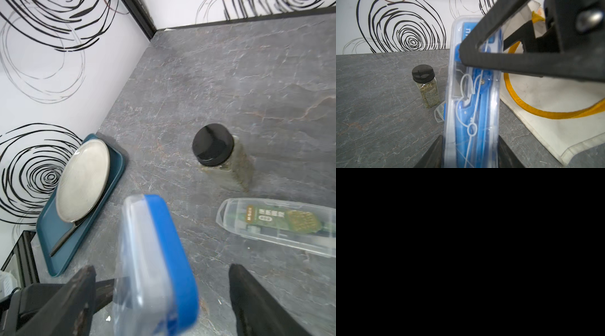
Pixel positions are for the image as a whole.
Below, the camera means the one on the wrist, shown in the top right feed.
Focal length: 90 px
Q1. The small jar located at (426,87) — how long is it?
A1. About 0.107 metres.

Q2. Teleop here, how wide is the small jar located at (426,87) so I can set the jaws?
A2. About 0.038 metres.

